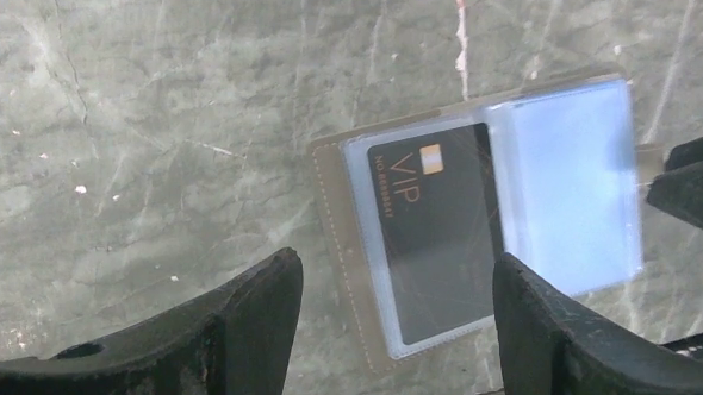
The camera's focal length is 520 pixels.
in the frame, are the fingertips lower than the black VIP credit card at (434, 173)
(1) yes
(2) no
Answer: (1) yes
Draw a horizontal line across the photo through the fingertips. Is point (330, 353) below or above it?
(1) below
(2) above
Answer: (1) below
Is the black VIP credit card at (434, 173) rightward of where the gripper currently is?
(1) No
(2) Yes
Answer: (2) Yes
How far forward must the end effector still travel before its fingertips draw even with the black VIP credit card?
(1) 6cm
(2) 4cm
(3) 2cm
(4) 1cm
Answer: (1) 6cm
